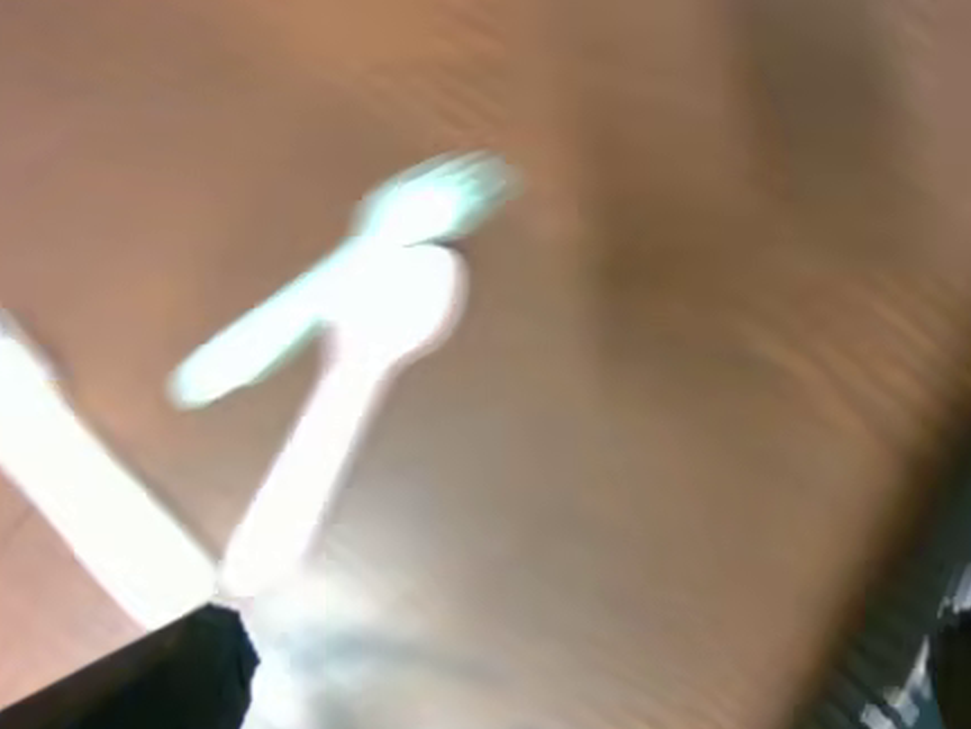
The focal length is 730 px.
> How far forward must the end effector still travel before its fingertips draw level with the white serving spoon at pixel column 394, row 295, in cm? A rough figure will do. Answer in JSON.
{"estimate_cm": 24}
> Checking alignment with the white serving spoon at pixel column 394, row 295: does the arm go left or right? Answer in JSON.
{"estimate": "left"}
